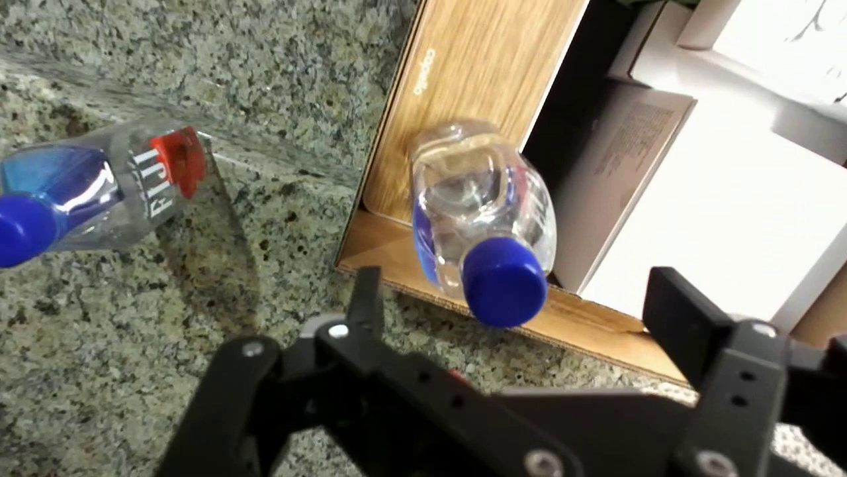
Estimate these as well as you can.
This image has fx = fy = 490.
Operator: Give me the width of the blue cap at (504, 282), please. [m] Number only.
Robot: 0.030
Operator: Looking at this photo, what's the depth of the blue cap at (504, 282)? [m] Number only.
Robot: 0.178
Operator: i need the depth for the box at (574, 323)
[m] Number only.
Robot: 0.309
